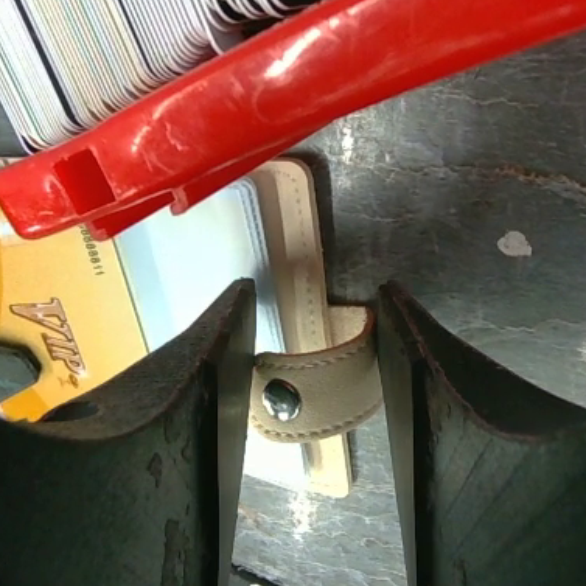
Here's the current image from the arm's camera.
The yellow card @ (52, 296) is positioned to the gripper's left.
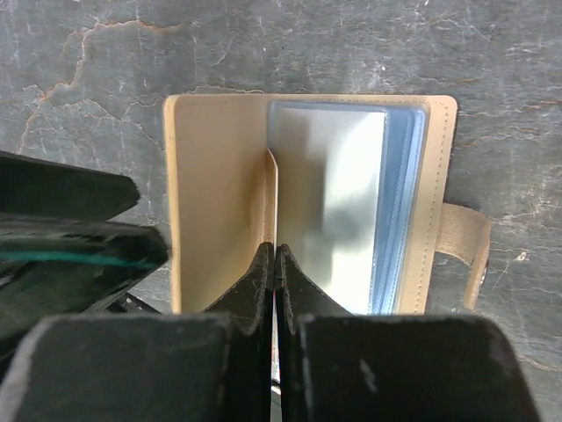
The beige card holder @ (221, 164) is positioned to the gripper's left.
